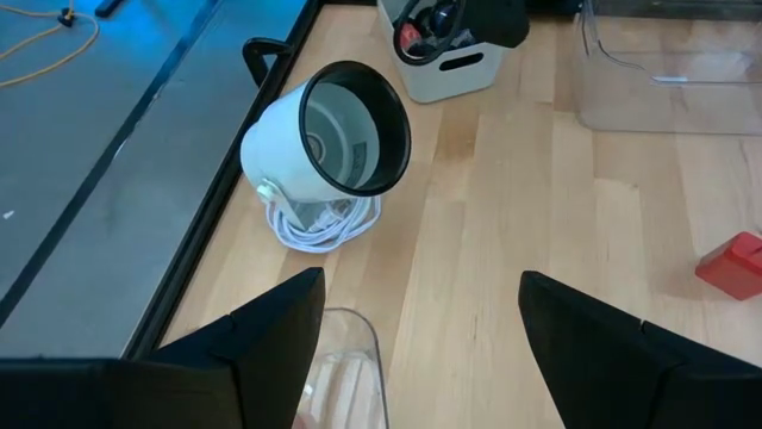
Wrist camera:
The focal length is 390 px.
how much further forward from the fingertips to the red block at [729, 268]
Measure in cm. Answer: 21.4 cm
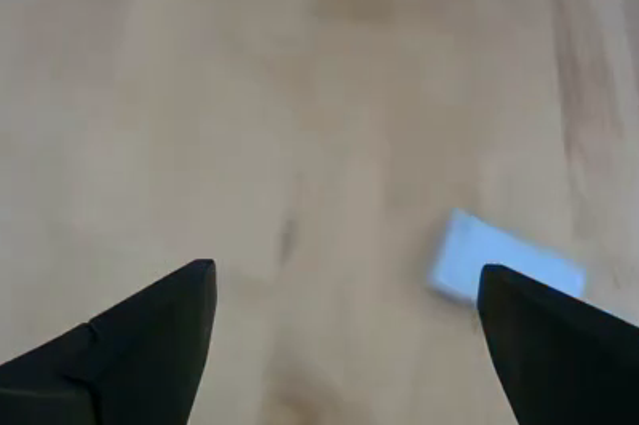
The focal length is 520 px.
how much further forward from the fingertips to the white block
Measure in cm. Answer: 10.9 cm
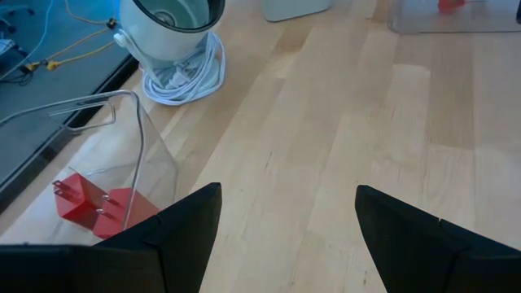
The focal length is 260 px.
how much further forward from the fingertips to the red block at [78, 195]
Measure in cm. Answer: 13.1 cm
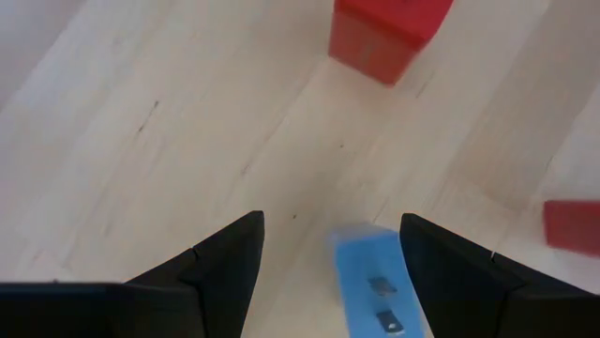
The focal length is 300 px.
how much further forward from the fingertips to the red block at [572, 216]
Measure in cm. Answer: 3.9 cm
